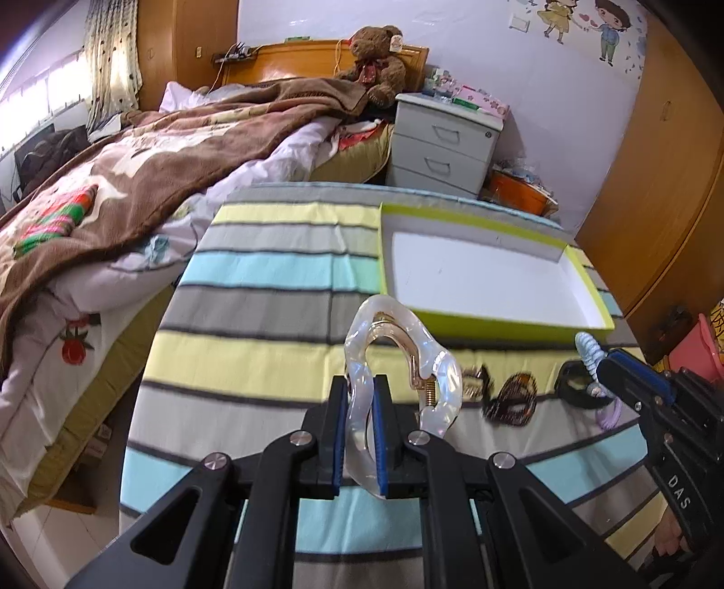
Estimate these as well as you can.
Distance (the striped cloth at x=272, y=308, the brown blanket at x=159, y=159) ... 64.0cm.
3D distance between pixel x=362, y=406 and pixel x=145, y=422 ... 16.9cm.
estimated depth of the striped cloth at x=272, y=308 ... 22.4cm.
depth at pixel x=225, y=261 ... 25.6cm.
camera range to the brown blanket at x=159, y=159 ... 49.3cm.
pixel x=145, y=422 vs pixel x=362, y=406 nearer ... Pixel x=362, y=406.
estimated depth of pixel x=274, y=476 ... 6.0cm.
